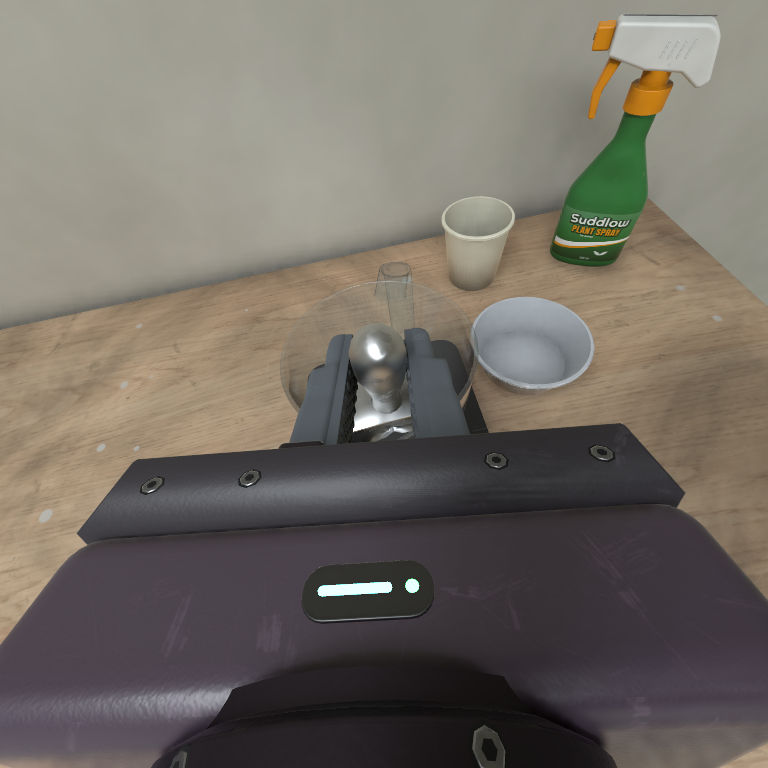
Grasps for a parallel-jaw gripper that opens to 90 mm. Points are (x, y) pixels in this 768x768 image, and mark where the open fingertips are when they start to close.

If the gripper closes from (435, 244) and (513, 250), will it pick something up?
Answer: Yes

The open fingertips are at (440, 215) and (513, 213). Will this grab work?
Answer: No

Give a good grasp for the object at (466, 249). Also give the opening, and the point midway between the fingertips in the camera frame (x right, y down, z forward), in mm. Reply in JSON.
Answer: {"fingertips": [[437, 239], [514, 240]], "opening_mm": 90, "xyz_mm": [110, -173, 422]}

